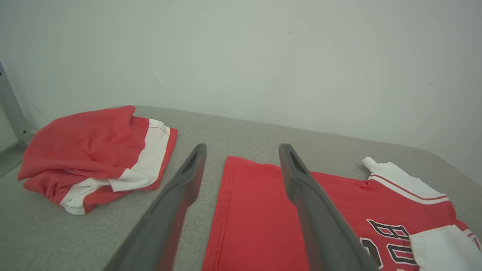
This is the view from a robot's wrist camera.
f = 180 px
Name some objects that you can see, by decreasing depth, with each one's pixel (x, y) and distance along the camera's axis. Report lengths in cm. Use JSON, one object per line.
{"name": "red sports jersey", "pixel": [255, 226], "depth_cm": 22.4}
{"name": "crumpled red white cloth", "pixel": [79, 162], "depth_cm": 20.2}

